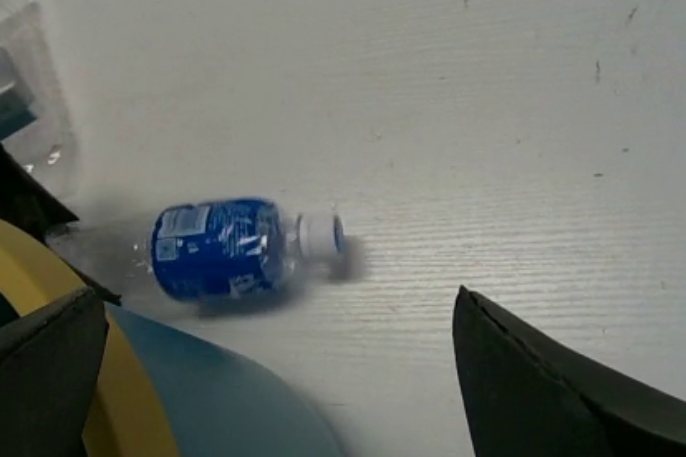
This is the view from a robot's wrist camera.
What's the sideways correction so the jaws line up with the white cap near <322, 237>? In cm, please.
right 1.6cm
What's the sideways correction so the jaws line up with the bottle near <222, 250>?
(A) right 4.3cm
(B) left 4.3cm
B
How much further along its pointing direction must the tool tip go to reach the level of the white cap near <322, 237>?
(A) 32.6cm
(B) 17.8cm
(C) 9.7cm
B
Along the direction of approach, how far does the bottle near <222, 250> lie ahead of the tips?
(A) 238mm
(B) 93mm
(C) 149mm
C
